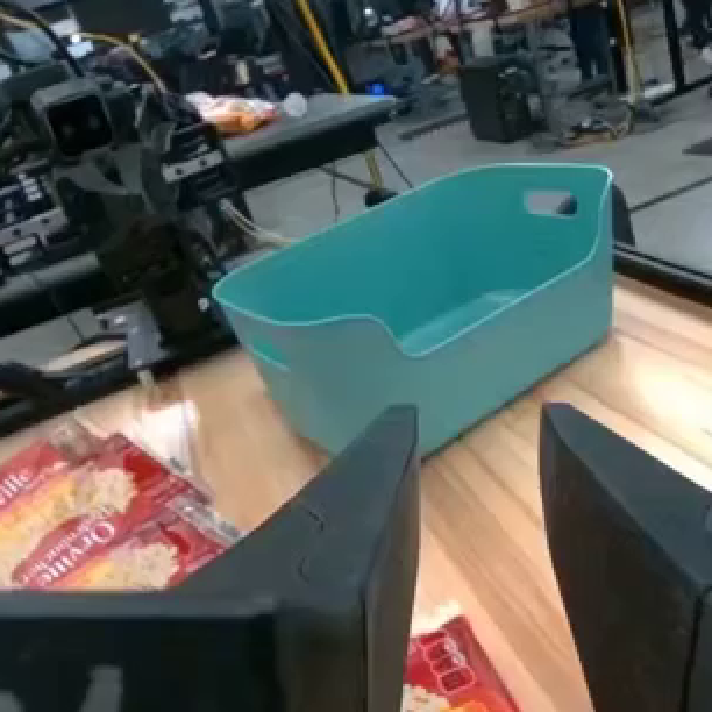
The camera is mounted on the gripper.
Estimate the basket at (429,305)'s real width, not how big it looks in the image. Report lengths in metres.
0.257 metres
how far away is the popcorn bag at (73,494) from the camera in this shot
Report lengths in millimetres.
503 millimetres
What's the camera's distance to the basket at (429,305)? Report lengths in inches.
25.6 inches
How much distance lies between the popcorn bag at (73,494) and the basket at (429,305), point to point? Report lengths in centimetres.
31.0 centimetres
